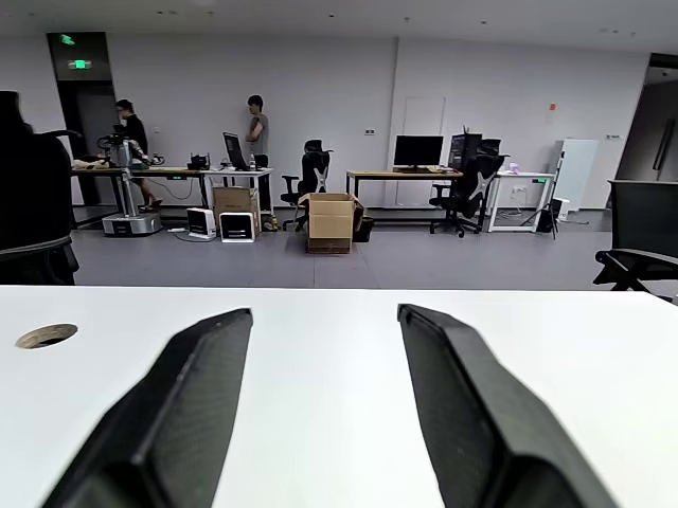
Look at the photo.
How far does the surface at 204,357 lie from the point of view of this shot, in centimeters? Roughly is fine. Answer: I'd estimate 7 cm.
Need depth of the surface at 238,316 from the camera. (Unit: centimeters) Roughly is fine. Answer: About 9 cm from the camera.
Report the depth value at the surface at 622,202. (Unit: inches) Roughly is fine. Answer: About 41 in.
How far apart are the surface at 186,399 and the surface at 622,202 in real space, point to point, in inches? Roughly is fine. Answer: I get 55 in.
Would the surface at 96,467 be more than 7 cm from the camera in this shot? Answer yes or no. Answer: no
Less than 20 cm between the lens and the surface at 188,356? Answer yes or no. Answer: yes
